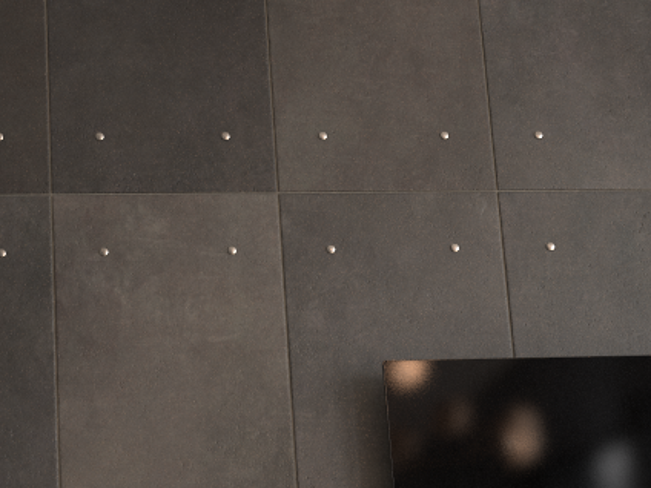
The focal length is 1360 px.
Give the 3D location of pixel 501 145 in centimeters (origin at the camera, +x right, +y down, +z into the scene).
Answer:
(46, -25, 376)

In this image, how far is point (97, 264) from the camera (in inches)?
135

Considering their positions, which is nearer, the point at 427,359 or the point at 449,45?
the point at 427,359

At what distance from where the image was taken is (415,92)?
378 centimetres

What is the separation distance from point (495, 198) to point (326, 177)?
1.48ft

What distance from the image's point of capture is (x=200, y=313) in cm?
344

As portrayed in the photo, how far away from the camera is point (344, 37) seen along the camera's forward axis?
380 cm

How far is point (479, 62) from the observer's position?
384cm

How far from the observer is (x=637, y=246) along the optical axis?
3.72 metres

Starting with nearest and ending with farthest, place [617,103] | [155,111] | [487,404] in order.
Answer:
[487,404]
[155,111]
[617,103]

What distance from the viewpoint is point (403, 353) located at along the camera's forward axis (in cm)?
349

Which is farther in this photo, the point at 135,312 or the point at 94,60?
the point at 94,60

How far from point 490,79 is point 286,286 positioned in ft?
2.71

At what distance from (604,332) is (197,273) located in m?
1.07

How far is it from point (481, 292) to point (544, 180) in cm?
37

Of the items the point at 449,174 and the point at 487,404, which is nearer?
the point at 487,404

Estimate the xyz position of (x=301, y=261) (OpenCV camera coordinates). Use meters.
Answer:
(-0.06, 0.05, 3.54)

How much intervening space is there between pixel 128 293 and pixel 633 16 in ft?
5.31

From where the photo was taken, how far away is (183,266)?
3.48 meters

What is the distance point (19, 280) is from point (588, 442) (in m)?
1.48

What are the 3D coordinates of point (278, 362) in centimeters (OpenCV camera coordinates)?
(-12, 30, 342)

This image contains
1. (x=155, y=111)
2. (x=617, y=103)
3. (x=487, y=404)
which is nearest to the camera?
(x=487, y=404)

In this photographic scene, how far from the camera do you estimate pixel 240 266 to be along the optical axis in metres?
3.50
